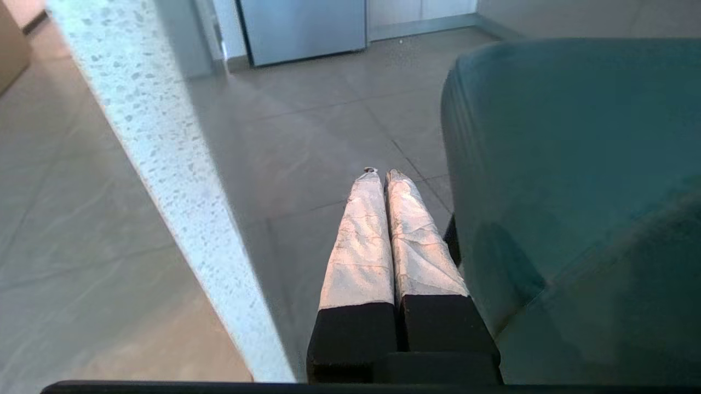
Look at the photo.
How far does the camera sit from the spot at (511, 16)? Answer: 6 feet.
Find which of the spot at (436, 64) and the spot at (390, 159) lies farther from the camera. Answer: The spot at (436, 64).
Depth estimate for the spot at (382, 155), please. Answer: 4 feet.
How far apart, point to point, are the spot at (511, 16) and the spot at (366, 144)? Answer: 4 feet.
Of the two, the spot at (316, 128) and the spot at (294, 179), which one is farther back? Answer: The spot at (316, 128).
